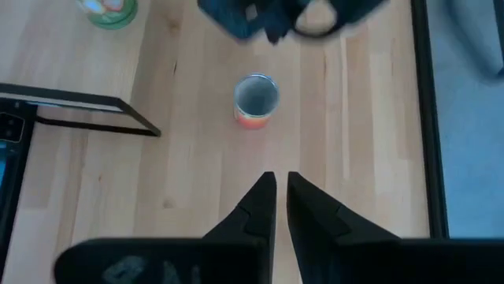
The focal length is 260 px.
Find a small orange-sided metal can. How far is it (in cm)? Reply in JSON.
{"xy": [256, 90], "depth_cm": 39.4}
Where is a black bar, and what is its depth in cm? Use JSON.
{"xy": [436, 200], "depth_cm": 46.5}
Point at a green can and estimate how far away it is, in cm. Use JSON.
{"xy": [111, 14], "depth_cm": 30.8}
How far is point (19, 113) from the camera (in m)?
0.42
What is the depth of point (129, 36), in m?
0.33
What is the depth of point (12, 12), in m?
0.32
